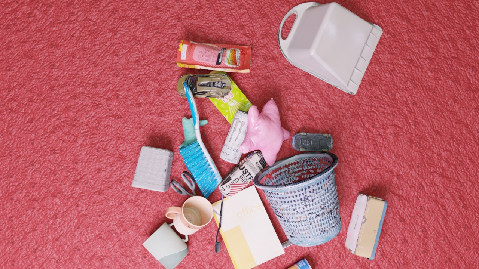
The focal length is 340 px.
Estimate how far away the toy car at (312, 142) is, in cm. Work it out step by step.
Opposite edges: (291, 141), (333, 142)
True size across the line of sight ≈ 12.0 cm
Size in pixels = √((333 − 291)² + (142 − 141)²) = 42 px
Distance from the camera = focal length × true size / size in pixels = 340 × 12.0 / 42 = 97.1 cm
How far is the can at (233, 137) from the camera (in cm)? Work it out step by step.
Opposite edges: (246, 112), (228, 162)
True size across the line of sight ≈ 14.9 cm
Size in pixels = √((246 − 228)² + (162 − 112)²) = 53 px
Distance from the camera = focal length × true size / size in pixels = 340 × 14.9 / 53 = 95.6 cm
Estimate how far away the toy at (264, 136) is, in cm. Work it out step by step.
Opposite edges: (272, 98), (247, 153)
True size across the line of sight ≈ 16.5 cm
Size in pixels = √((272 − 247)² + (153 − 98)²) = 60 px
Distance from the camera = focal length × true size / size in pixels = 340 × 16.5 / 60 = 93.5 cm
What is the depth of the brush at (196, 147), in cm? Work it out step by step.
Opposite edges: (183, 84), (211, 192)
True size across the line of sight ≈ 31.2 cm
Size in pixels = √((211 − 183)² + (192 − 84)²) = 112 px
Distance from the camera = focal length × true size / size in pixels = 340 × 31.2 / 112 = 94.7 cm
